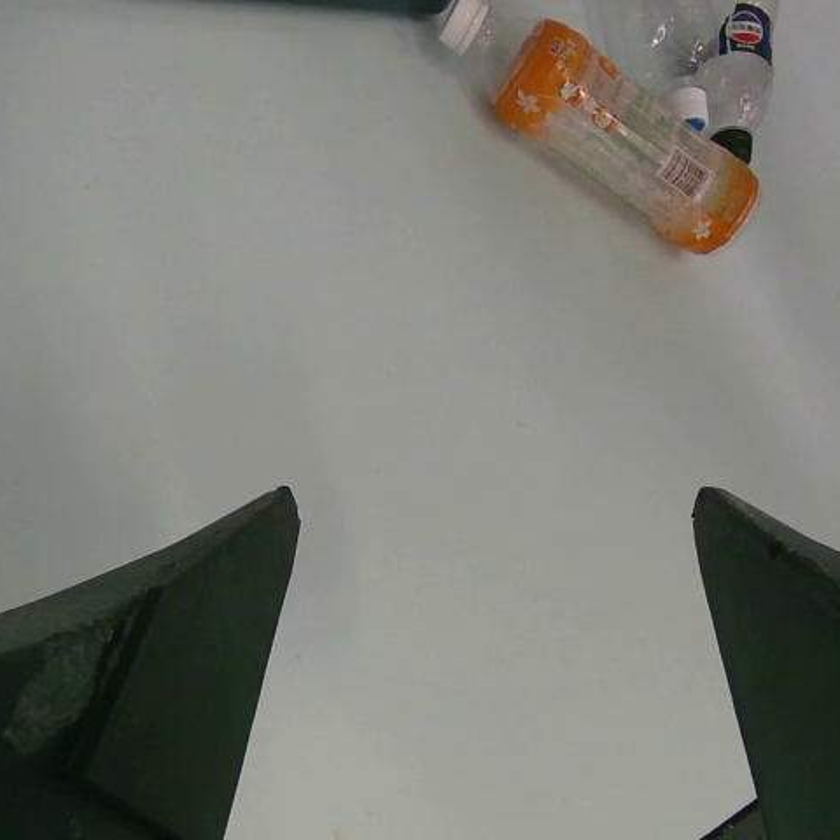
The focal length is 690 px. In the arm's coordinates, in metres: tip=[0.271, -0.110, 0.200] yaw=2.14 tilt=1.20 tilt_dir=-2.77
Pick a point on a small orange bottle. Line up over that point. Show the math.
Small orange bottle: at (552, 86)
Where the gripper would land: (304, 564)
Gap right in the image ≈ 0.105 m
Gap up in the image ≈ 0.262 m
Image right, in the arm's axes = (cos(yaw), sin(yaw)) = (cos(2.14), sin(2.14)) = (-0.539, 0.842)
Image up, in the arm's axes = (-sin(yaw), cos(yaw)) = (-0.842, -0.539)
Move = gap right × image right + gap up × image up = 0.105 × (-0.539, 0.842) + 0.262 × (-0.842, -0.539) = (-0.277, -0.053) m
Target = tip + move = (0.271, -0.110) + (-0.277, -0.053) = (-0.006, -0.163) m
Length of the move = √((-0.277)² + (-0.053)²) = 0.282 m
Lined up to begin with (within 0.02 m)? 0.282 ≥ 0.02, so no
